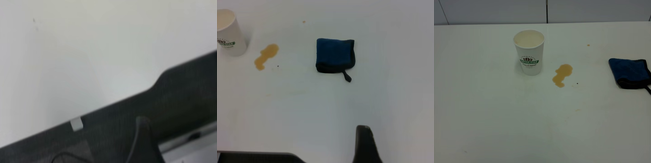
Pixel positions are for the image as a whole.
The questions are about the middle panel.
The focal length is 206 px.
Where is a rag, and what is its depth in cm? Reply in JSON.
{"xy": [334, 55], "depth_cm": 58.7}
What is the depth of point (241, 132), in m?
0.50
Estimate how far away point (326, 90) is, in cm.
54.4
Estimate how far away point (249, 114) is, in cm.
52.0
